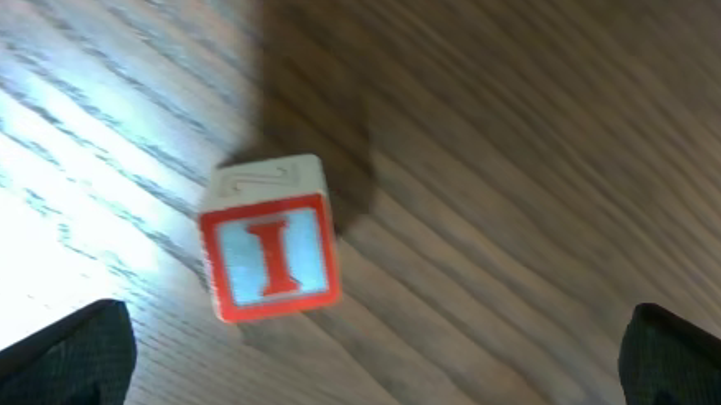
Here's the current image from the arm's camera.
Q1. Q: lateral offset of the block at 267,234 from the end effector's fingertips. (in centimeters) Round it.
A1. The lateral move that lines the hand up with the block at 267,234 is 2 cm to the left.

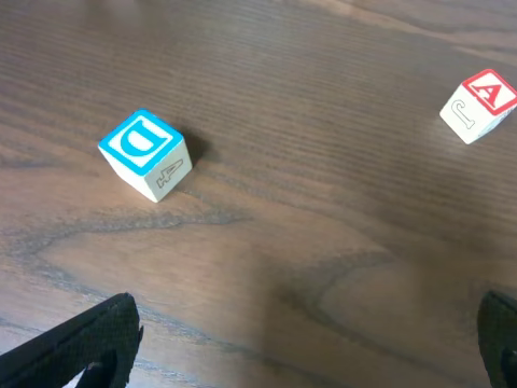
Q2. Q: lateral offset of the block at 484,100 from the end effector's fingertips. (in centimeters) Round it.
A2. The lateral move that lines the hand up with the block at 484,100 is 11 cm to the right.

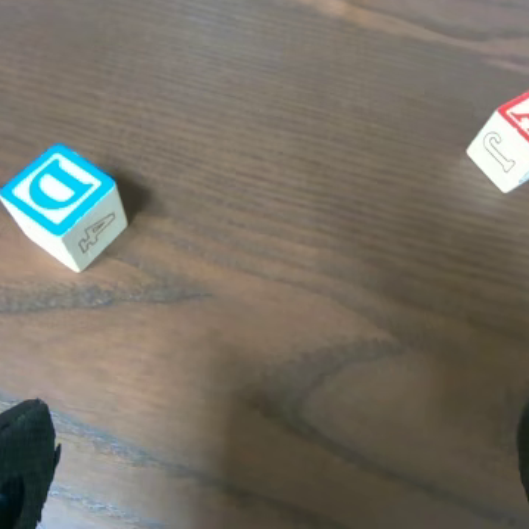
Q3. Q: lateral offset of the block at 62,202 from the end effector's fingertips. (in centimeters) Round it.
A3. The lateral move that lines the hand up with the block at 62,202 is 8 cm to the left.

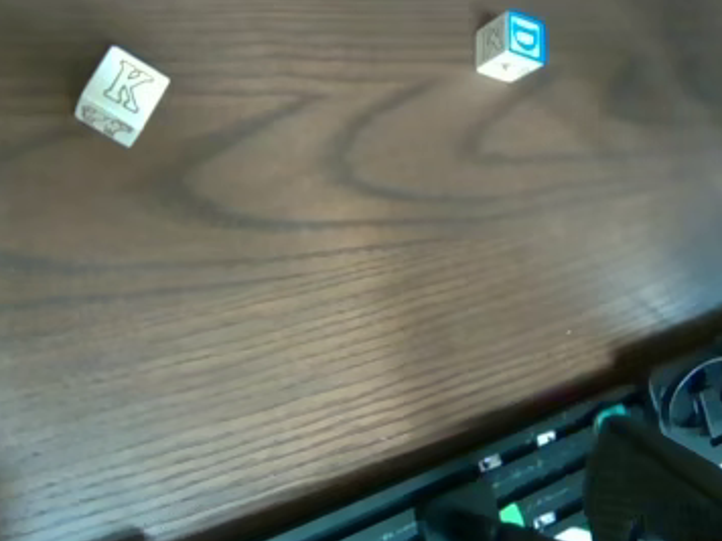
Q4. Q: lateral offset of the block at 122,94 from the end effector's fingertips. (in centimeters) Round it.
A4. The lateral move that lines the hand up with the block at 122,94 is 7 cm to the left.

